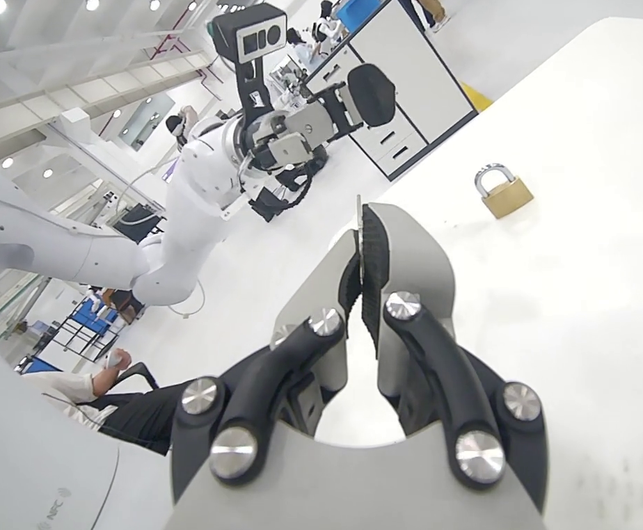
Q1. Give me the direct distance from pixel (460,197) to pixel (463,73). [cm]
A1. roughly 298 centimetres

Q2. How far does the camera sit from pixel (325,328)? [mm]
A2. roughly 87 millimetres

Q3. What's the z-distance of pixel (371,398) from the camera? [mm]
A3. roughly 352 millimetres

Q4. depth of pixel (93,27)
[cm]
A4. roughly 432 centimetres

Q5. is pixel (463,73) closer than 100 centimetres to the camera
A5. no

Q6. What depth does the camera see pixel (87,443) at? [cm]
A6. roughly 40 centimetres

